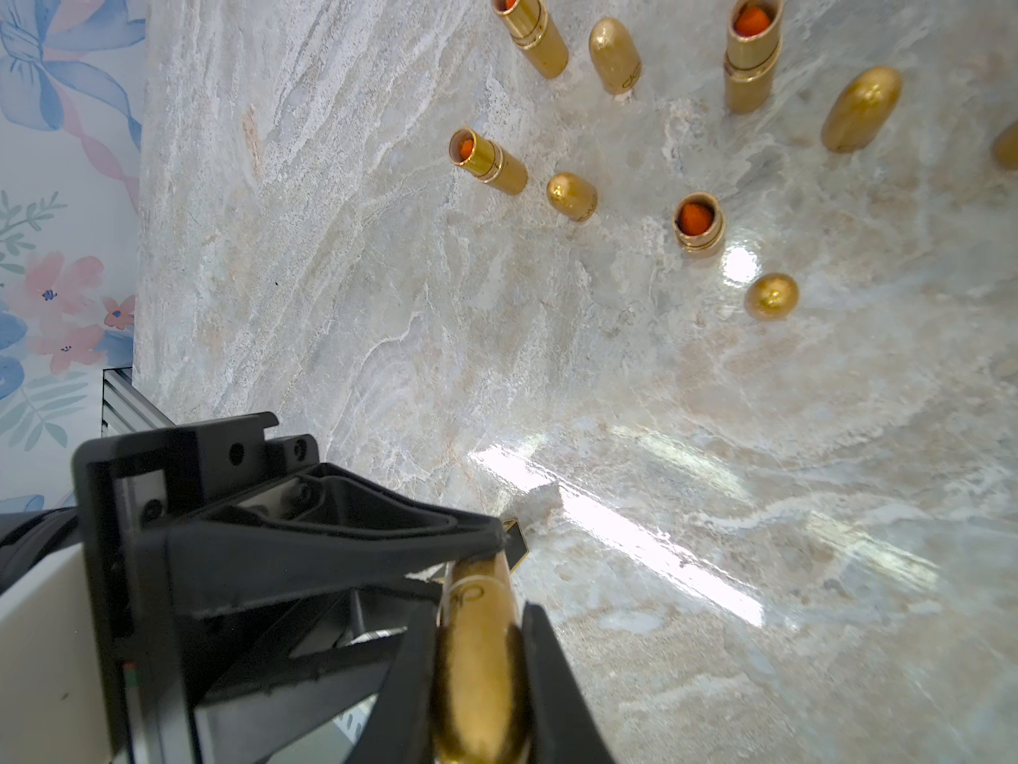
How far should the jaws open to grab the gold cap @ 862,109? In inches, please. Leave out the unit. -> 0.8
